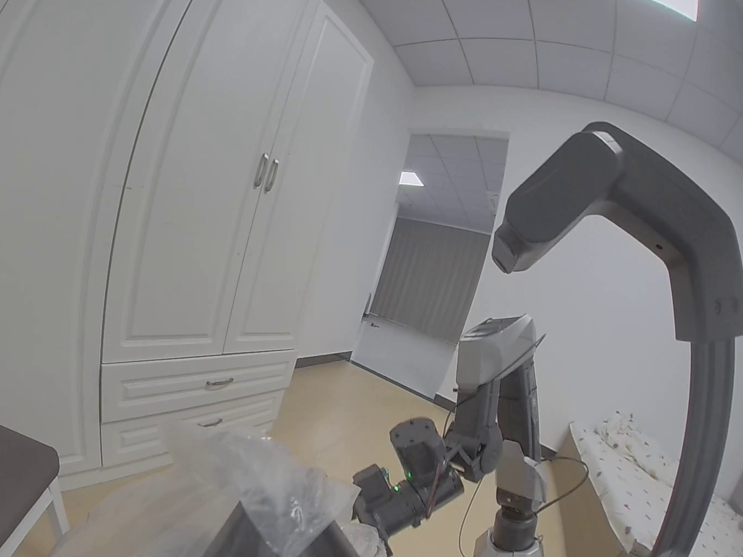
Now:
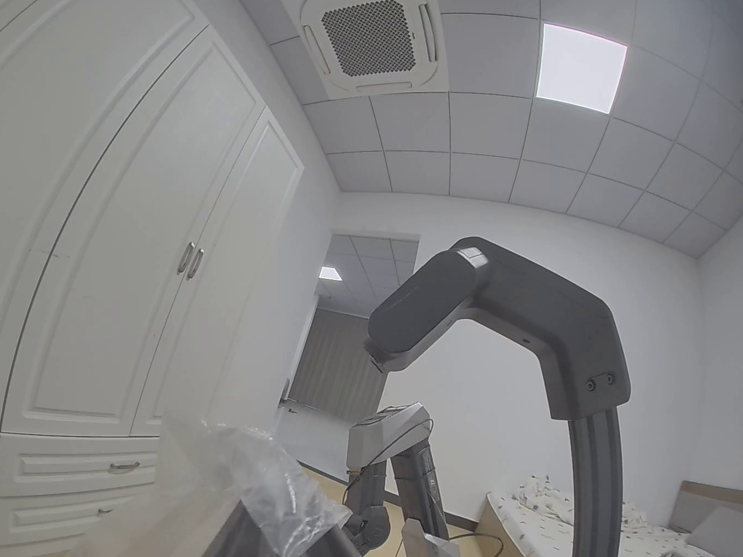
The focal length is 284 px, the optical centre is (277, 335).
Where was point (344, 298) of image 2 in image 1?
[426, 205]
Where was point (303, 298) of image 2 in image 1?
[383, 206]
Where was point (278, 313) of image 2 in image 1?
[359, 223]
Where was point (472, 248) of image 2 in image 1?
[604, 133]
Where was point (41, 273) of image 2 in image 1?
[118, 207]
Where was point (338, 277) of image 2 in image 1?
[419, 183]
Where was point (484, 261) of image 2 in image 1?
[619, 149]
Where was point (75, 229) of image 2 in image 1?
[144, 158]
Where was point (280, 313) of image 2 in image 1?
[360, 223]
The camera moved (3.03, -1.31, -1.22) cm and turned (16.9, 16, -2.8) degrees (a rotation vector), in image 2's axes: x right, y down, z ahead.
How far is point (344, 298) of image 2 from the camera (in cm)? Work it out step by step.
In image 1: (426, 205)
Lens distortion: too large to triangulate
Estimated depth ≈ 649.8 cm
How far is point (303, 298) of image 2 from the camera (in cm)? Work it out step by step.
In image 1: (383, 206)
Lens distortion: too large to triangulate
Estimated depth ≈ 282.9 cm
